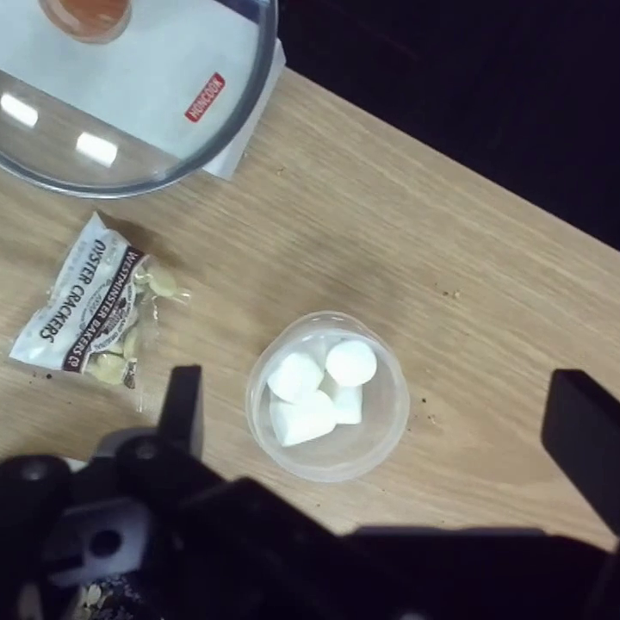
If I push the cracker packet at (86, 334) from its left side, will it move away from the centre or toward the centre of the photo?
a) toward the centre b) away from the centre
a) toward the centre
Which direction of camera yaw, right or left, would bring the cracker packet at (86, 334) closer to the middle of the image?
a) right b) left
b) left
